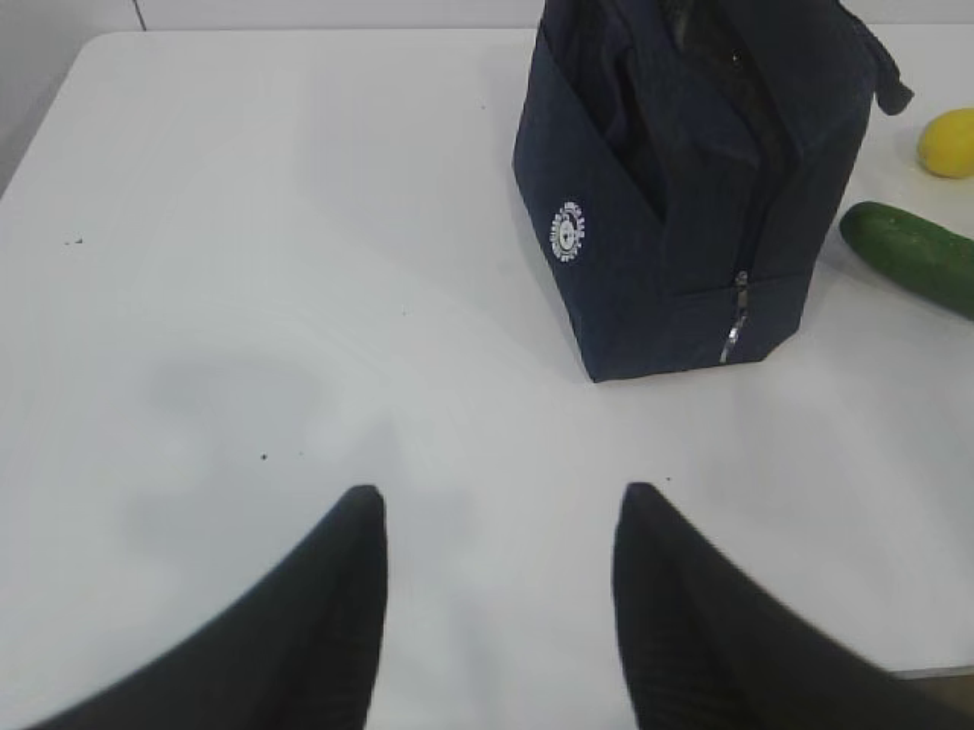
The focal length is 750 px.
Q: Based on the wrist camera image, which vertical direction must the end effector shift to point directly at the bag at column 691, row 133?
up
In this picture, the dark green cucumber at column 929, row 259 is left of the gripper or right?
right
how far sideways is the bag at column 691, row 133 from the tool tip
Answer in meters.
right: 0.081 metres
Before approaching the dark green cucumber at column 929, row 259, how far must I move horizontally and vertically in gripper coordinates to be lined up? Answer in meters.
right: 0.248 metres, then down: 0.039 metres
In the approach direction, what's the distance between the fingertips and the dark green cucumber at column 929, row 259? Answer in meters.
0.319 metres
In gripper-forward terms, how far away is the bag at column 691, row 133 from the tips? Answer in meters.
0.221 metres
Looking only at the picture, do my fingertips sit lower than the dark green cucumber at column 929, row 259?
yes
